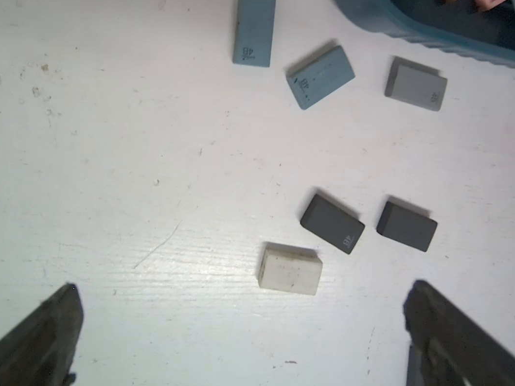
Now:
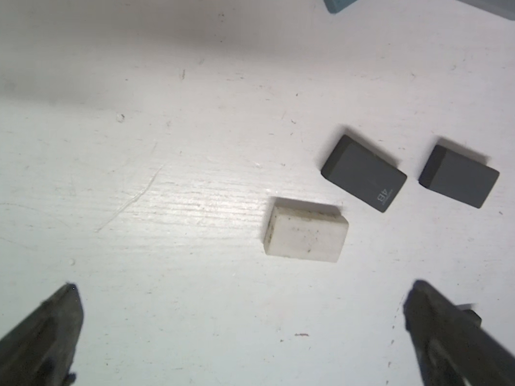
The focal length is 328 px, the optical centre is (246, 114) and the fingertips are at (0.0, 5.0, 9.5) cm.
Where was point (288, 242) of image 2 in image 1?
[276, 277]
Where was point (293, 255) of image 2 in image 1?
[280, 288]
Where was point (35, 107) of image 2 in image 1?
[99, 175]
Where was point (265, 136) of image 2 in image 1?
[258, 195]
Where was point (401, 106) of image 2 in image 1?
[358, 172]
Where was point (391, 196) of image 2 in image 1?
[354, 241]
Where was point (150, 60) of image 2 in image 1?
[178, 142]
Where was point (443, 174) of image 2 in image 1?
[393, 224]
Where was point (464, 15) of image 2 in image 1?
[397, 107]
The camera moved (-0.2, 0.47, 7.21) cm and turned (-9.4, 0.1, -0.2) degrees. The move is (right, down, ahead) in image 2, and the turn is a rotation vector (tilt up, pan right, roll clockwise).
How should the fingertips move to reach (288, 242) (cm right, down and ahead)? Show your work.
Match in image 1: (276, 277)
Lens distortion: small, but non-square pixels can throw off triangulation
Depth by eye ≈ 18.1 cm
Right of the camera ≈ 2.3 cm
Down from the camera ≈ 6.6 cm
Offset = (right, down, depth) − fingertips = (2.3, 6.6, 18.1) − (0.0, 5.0, 9.5) = (2.3, 1.6, 8.6) cm
Between the fingers? no
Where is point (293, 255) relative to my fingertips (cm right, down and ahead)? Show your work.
Match in image 1: (280, 288)
Lens distortion: small, but non-square pixels can throw off triangulation
Depth by eye ≈ 18.4 cm
Right of the camera ≈ 2.6 cm
Down from the camera ≈ 7.4 cm
Offset = (right, down, depth) − fingertips = (2.6, 7.4, 18.4) − (0.0, 5.0, 9.5) = (2.6, 2.4, 8.9) cm
Between the fingers? no
